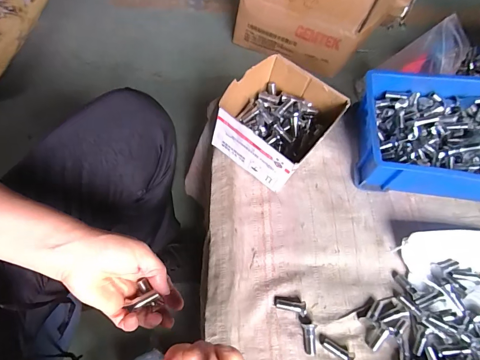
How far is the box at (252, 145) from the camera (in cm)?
48.1
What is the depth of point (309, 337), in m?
0.379
